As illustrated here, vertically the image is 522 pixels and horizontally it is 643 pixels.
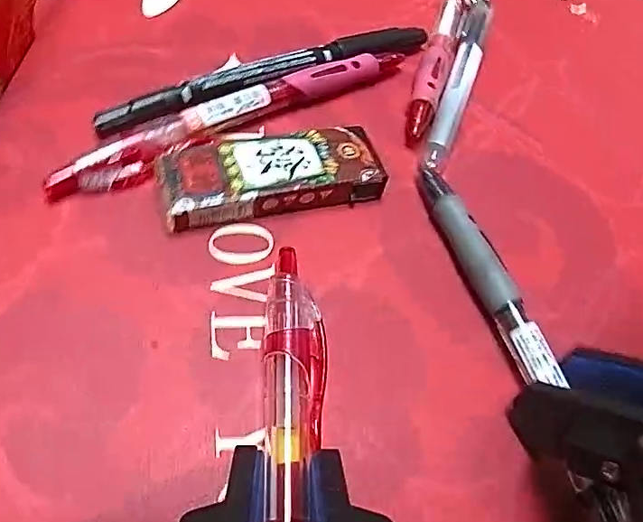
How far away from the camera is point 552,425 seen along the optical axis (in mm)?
127

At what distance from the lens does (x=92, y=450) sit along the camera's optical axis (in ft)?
0.392

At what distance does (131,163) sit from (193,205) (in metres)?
0.028

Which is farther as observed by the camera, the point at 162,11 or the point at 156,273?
the point at 162,11

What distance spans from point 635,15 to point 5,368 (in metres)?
0.416

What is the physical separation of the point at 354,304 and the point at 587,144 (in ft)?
0.454

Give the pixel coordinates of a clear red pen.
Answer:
(293, 345)

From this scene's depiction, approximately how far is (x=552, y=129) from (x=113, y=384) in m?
0.193

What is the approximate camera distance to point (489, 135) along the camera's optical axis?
0.670 feet

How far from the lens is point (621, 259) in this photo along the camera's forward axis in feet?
0.602

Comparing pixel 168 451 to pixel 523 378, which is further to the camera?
pixel 523 378

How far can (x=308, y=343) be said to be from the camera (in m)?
0.136

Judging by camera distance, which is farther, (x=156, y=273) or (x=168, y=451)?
(x=156, y=273)

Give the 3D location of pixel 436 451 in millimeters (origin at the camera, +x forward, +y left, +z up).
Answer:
(134, -30, -48)

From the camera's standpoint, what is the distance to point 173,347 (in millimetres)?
138

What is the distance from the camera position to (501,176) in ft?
0.634

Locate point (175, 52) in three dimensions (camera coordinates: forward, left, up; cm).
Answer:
(20.2, 5.6, 8.3)

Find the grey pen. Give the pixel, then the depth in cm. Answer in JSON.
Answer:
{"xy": [470, 255], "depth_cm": 16.0}

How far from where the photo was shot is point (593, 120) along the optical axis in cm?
22.8
